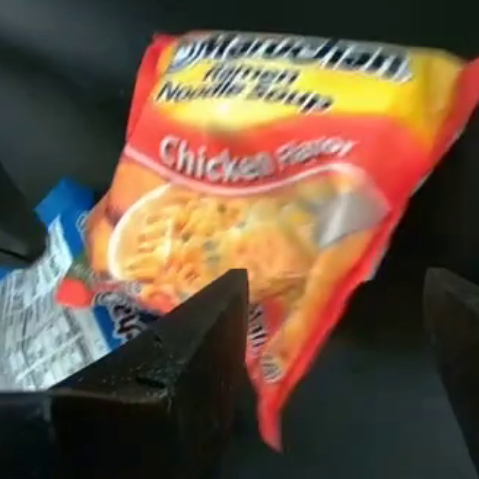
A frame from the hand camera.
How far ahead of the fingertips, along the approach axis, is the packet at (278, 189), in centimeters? 3.9
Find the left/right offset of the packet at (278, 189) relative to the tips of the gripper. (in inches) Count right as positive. -0.7
